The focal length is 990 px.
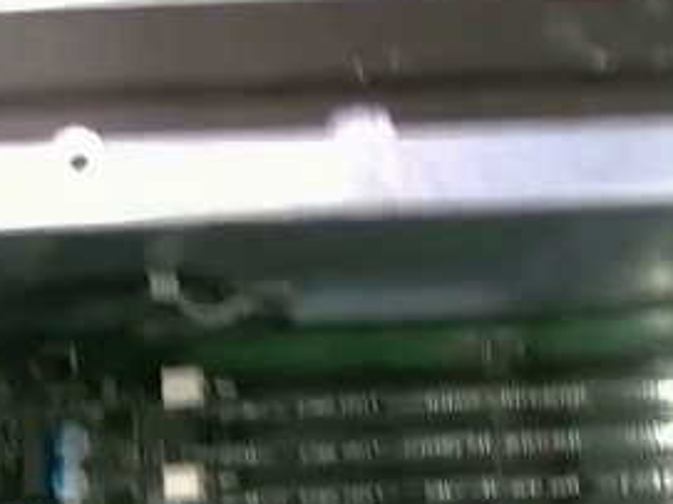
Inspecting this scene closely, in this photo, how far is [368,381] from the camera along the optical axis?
224 mm

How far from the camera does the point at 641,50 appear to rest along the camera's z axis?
0.268ft

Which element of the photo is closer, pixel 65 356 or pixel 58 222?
pixel 58 222

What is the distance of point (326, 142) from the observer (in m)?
0.08

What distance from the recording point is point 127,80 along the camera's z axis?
0.08 m

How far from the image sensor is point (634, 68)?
0.268 ft

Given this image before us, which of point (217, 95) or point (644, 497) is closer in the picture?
point (217, 95)

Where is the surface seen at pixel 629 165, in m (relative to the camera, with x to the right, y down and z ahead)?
(0.024, -0.007, 0.081)

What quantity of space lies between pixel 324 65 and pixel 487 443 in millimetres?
158

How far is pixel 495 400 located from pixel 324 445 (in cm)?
4.0

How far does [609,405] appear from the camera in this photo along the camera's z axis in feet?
0.74

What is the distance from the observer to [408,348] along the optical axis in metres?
0.23

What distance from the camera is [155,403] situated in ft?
0.73

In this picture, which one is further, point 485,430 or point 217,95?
point 485,430

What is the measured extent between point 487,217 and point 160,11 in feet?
0.10

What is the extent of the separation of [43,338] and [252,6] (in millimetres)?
151

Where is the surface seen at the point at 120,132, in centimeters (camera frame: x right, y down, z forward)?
(-1.8, -1.0, 8.0)

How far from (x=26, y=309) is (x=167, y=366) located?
45 mm

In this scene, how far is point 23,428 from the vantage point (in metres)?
0.22

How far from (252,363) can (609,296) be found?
81 millimetres

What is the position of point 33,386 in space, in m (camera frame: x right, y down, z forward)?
(-0.069, 0.031, 0.222)
